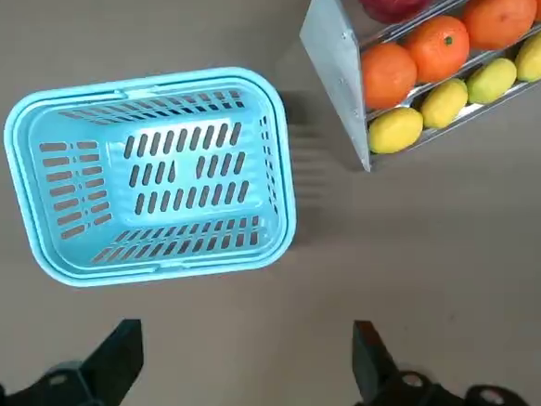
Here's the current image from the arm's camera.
I'd like the distance from the camera to point (351, 64). Answer: 385 mm.
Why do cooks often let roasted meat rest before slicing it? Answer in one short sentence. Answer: Resting helps the meat keep more of its juices when it is cut.
Depth reading at the basket near (281, 167)? Answer: 416 mm.
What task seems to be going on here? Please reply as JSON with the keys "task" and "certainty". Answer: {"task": "possibly moving fruit from the rack into the blue basket", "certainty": "low"}
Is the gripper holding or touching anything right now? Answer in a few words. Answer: No, nothing.
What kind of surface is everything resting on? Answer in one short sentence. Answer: Everything is on a plain, smooth, brownish-grey surface.
Need depth of point (96, 27) from the camera. Answer: 552 mm.
